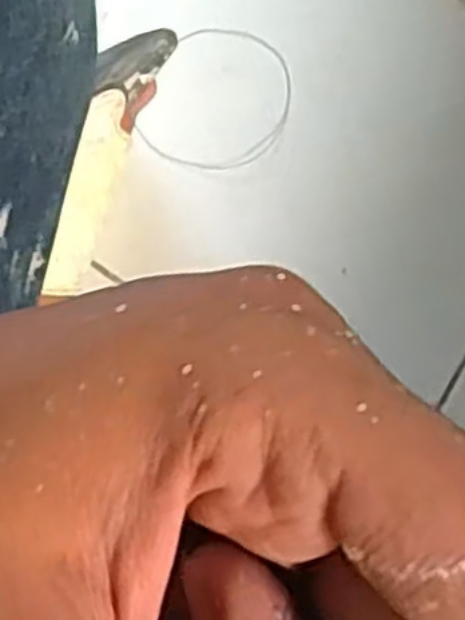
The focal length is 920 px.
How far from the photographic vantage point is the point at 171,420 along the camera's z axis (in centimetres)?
11.7

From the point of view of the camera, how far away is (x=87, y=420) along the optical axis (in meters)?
0.119

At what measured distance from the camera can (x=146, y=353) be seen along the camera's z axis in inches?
4.71

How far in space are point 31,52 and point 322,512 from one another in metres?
0.232

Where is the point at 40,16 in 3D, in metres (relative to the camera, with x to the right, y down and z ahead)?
(-0.066, -0.102, 0.308)

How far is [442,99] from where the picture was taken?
55.8 cm

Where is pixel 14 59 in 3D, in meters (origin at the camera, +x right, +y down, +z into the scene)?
(-0.074, -0.084, 0.300)

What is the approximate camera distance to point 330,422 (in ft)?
0.381

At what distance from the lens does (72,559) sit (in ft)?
0.395

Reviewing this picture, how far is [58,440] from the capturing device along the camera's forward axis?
0.390ft

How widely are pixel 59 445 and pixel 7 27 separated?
0.216 meters

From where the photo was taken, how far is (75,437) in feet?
0.389

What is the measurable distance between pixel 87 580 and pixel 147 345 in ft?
0.100

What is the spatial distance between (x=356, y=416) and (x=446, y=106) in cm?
47.6

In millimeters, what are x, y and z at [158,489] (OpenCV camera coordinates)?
(-9, 22, 119)

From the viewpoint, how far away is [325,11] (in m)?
0.559

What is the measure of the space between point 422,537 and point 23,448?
1.95 inches

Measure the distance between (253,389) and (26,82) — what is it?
220mm
